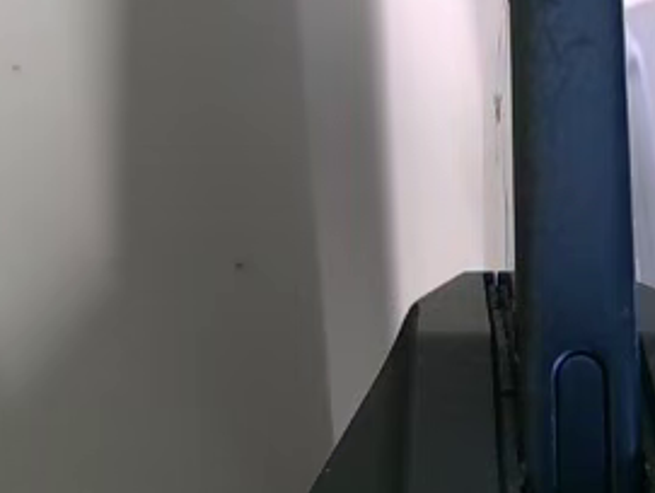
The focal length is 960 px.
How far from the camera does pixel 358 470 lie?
0.07 metres

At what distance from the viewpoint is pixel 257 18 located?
0.461 ft

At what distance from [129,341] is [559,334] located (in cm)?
5.3

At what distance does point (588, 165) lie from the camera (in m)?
0.07

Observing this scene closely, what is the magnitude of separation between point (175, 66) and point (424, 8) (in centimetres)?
9.6

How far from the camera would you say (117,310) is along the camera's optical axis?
0.10 metres

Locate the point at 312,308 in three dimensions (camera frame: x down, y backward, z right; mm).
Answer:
(9, -138, -2)

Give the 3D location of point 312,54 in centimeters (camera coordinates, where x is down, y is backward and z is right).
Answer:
(-3.1, -15.4, -0.2)

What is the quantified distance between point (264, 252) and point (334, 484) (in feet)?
0.22

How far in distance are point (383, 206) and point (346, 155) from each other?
0.01 m

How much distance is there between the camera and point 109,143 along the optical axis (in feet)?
0.36

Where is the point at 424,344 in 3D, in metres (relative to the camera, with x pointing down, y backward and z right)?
(0.008, -0.079, 0.008)

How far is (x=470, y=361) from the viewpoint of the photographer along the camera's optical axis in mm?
76

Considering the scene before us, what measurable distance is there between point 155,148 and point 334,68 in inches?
2.10

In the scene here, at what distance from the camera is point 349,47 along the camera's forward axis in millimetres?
167

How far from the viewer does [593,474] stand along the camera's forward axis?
6.4 centimetres

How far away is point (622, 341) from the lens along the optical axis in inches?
2.58
